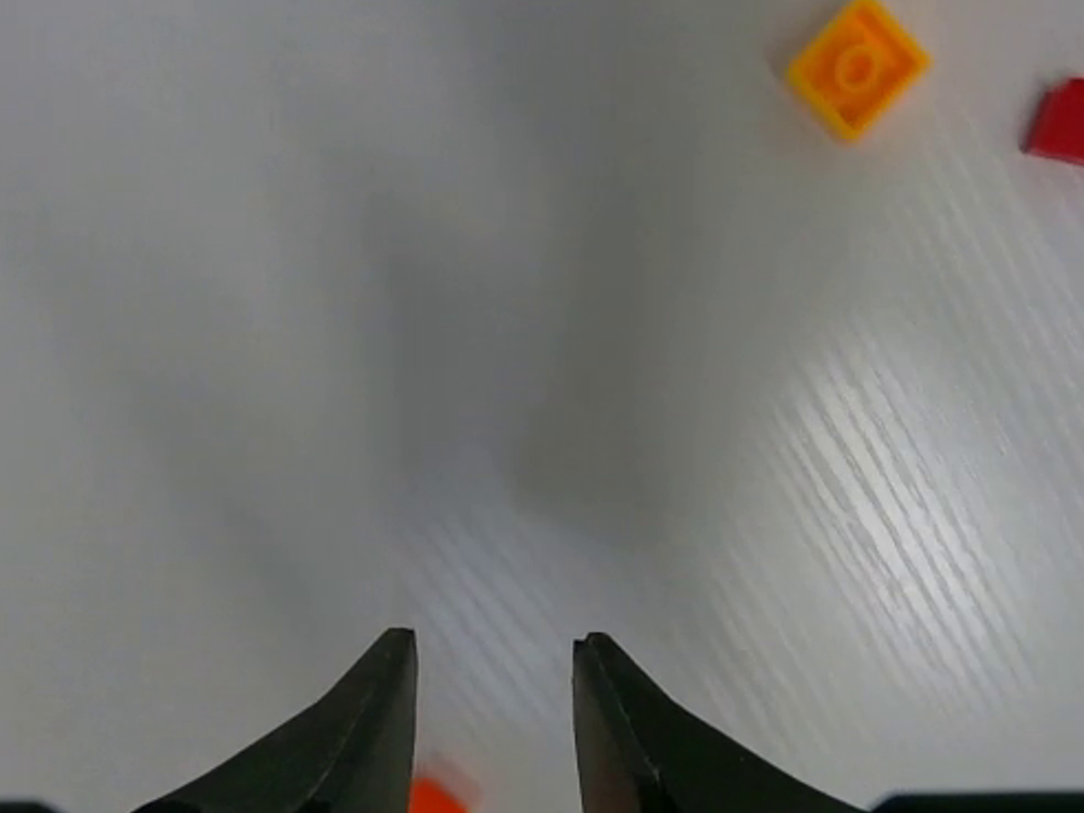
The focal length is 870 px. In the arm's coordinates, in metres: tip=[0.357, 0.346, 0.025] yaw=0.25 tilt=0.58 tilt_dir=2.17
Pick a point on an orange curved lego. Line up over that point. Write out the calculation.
Orange curved lego: pixel (862, 62)
Where the gripper would land: (535, 566)
Error right in the picture ≈ 0.054 m
Error up in the picture ≈ 0.095 m
Picture right, in the arm's axes = (cos(yaw), sin(yaw)) = (cos(0.25), sin(0.25)) = (0.969, 0.247)
Picture up, in the arm's axes = (-sin(yaw), cos(yaw)) = (-0.247, 0.969)
Move = error right · picture right + error up · picture up = 0.054 · (0.969, 0.247) + 0.095 · (-0.247, 0.969) = (0.029, 0.105) m
Target = tip + move = (0.357, 0.346) + (0.029, 0.105) = (0.386, 0.451) m
Length of the move = √(0.029² + 0.105²) = 0.109 m
Lined up before the move (within 0.02 m)? 0.109 ≥ 0.02, so no
